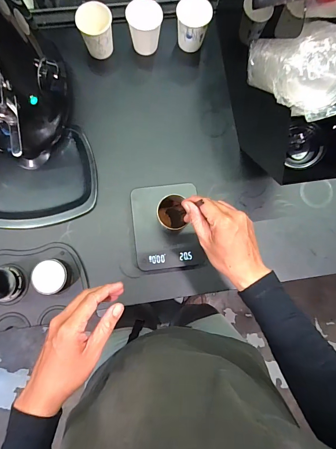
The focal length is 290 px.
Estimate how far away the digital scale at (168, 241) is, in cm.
56.2
